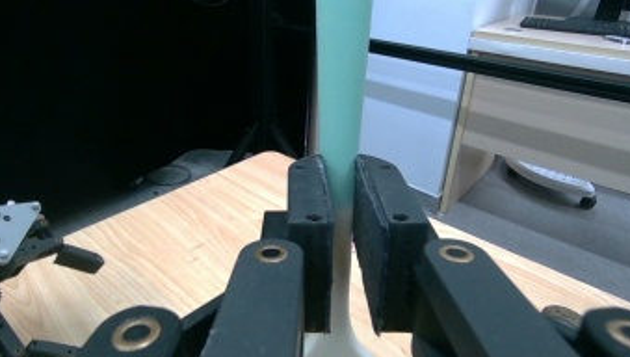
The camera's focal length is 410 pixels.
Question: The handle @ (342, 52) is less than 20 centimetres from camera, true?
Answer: Yep

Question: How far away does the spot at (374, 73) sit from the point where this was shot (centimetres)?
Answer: ~165.0 centimetres

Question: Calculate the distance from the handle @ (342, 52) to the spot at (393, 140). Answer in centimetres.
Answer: ~167.2 centimetres

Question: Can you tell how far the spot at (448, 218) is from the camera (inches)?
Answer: ~66.6 inches

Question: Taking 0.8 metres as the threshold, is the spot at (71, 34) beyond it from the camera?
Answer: Yep

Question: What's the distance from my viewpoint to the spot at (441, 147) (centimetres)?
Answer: ~158.4 centimetres

